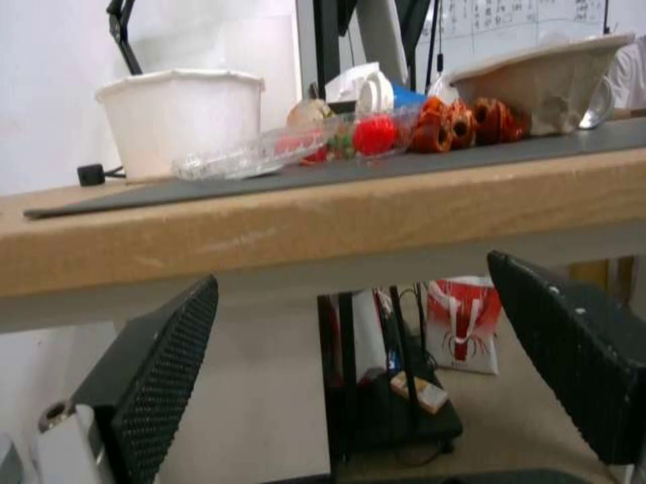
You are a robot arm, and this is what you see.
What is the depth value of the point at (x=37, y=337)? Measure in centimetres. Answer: 81.2 cm
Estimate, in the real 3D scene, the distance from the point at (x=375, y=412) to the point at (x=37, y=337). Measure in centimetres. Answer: 96.9 cm
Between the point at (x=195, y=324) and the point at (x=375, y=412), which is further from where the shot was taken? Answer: the point at (x=375, y=412)
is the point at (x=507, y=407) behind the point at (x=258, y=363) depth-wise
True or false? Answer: true
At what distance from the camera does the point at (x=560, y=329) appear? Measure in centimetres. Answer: 8.2 cm
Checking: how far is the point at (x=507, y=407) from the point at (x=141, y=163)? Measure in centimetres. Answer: 127.9 cm
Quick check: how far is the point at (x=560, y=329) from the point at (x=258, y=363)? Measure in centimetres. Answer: 84.4 cm
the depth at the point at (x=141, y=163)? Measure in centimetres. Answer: 40.3 cm
